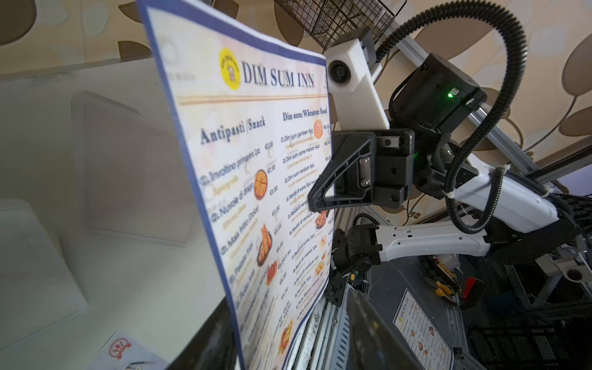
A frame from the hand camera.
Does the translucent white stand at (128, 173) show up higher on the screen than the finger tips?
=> Yes.
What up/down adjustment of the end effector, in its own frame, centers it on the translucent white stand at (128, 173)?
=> Down: 27 millimetres.
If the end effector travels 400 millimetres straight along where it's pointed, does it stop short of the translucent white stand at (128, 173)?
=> No.
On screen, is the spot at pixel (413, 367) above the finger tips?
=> No.
